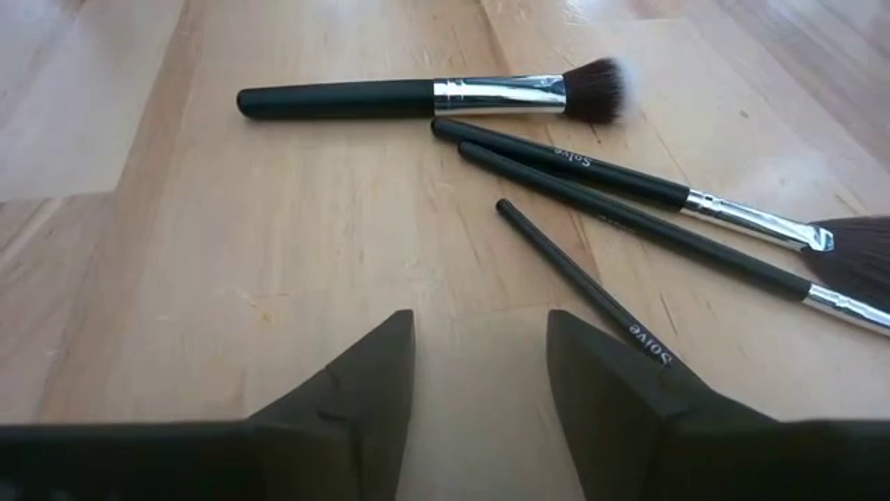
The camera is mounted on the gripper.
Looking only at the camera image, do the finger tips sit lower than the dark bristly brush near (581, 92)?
Yep.
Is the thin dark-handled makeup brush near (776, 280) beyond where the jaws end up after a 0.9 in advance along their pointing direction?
nope
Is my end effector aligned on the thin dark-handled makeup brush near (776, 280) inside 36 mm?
nope
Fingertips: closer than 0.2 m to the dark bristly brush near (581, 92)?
yep
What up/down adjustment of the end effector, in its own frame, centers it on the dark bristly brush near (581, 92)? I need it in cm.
5.3 cm up.
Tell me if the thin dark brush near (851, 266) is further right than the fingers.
yep
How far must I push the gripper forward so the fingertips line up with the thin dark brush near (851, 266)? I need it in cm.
1.7 cm.
